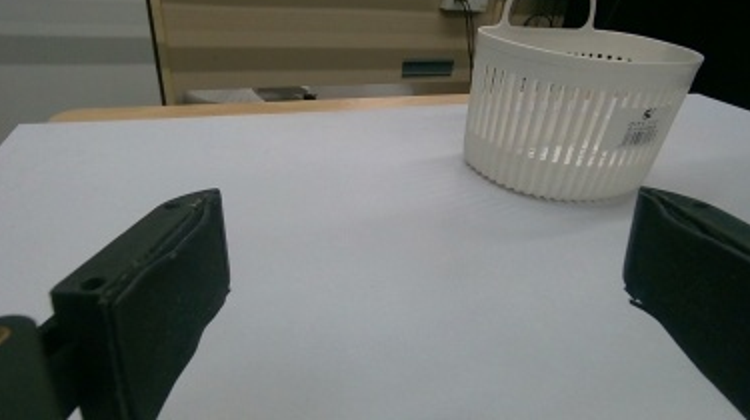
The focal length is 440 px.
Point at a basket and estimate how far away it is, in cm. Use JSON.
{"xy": [579, 91], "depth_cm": 26.2}
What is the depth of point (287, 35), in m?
1.378
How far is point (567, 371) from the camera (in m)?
0.178
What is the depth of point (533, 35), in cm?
35.6
